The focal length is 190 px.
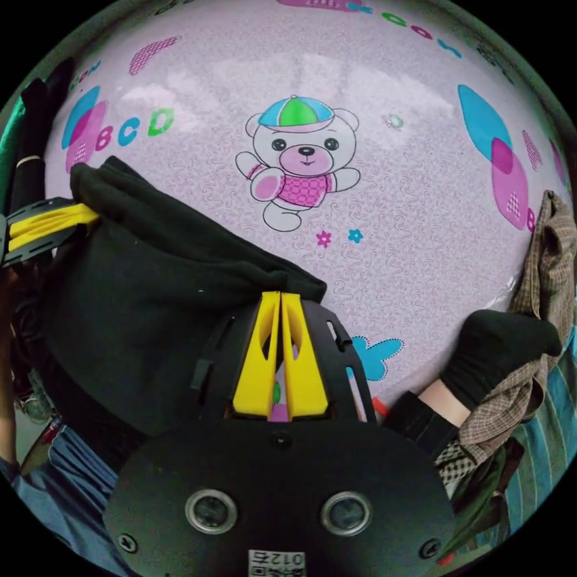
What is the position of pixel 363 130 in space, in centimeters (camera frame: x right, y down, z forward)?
(7.2, -14.8, 13.4)

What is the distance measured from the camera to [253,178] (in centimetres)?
15.7

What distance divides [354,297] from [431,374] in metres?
0.196

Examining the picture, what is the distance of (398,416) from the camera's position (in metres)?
0.206

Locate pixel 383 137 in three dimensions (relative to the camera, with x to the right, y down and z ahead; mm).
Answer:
(93, -145, 134)

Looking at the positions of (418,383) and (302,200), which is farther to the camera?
(418,383)

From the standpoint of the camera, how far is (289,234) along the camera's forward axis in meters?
0.172

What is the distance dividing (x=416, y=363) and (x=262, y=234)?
25.7 centimetres

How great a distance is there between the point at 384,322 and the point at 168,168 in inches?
11.44

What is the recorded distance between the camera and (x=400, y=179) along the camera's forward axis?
14.7 centimetres

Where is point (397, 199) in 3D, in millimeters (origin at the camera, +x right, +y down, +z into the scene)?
(105, -86, 154)

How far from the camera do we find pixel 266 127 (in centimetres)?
13.9

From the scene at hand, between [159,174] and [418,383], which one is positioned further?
[418,383]

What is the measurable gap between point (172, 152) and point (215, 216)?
0.093 meters

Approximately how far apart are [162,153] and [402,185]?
0.252m

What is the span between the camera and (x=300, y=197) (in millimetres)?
161

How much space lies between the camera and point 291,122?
0.136 m

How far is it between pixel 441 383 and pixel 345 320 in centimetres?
17.8

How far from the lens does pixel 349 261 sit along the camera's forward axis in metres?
0.176

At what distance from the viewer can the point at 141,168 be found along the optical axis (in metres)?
0.151

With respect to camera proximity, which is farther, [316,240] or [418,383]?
[418,383]
